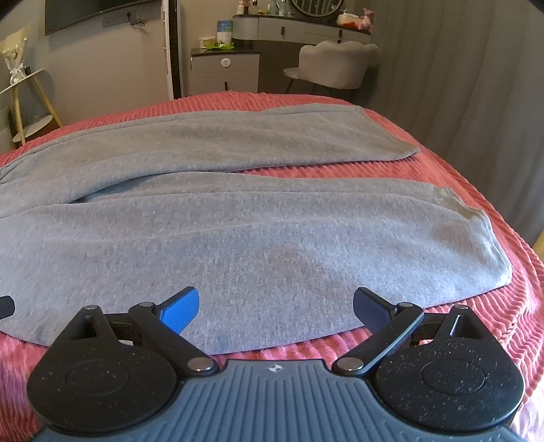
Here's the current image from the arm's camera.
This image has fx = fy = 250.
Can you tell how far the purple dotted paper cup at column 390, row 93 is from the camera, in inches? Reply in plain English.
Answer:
This image doesn't seem to have a purple dotted paper cup in it.
